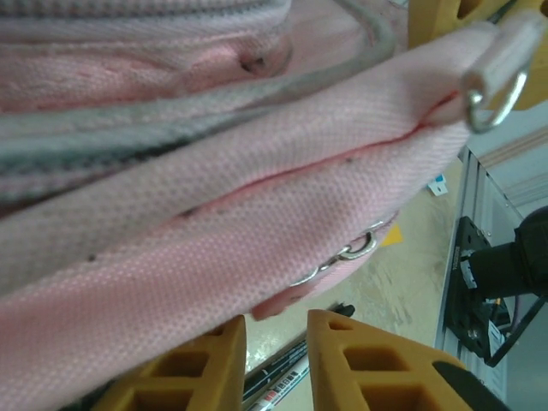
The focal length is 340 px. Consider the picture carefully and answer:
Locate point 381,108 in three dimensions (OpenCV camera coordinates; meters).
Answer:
(0.021, -0.018, 0.062)

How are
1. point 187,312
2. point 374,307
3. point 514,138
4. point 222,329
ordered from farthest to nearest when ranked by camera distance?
point 514,138 > point 374,307 > point 222,329 > point 187,312

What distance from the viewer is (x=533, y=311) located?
445mm

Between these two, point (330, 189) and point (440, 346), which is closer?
point (330, 189)

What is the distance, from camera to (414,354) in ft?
0.215

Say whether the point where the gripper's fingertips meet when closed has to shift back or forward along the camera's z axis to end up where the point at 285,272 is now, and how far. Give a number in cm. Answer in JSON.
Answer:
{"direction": "back", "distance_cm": 3.1}

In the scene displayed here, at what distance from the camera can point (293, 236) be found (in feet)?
0.205

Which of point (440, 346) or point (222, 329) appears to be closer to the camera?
point (222, 329)

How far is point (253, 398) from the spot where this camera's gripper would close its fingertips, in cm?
14.8

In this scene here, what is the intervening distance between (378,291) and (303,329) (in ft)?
0.347

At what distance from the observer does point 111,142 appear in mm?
79

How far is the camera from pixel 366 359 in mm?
72

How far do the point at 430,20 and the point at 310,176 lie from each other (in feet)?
0.180

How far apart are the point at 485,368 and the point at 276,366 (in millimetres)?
301

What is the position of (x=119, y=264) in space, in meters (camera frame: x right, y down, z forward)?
(-0.025, 0.010, 0.055)

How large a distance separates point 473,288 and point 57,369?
469mm

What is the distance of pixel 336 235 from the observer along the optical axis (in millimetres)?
64

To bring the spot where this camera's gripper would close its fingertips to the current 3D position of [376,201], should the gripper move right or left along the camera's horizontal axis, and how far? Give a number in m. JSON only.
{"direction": "right", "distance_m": 0.020}

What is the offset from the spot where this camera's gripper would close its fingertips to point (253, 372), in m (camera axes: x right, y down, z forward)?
(-0.012, 0.078, 0.127)

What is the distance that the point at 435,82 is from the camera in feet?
0.205

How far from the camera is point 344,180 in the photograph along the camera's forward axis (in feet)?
0.207

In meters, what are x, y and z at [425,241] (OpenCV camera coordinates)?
(0.194, 0.048, 0.417)

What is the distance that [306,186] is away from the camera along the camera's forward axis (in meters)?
0.062

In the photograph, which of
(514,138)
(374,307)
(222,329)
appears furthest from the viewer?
(514,138)

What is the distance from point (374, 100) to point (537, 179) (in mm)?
743

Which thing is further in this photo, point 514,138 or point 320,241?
point 514,138

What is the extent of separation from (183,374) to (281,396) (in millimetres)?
172
